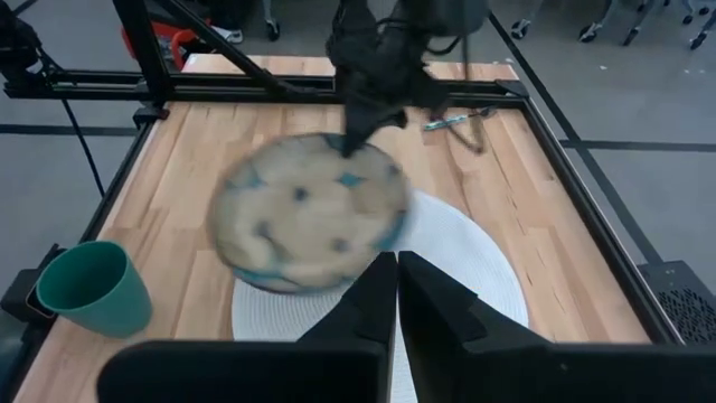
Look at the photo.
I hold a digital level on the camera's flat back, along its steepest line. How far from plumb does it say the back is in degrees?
49
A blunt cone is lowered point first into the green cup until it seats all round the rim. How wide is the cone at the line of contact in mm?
71
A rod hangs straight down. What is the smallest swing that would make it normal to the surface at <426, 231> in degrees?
1
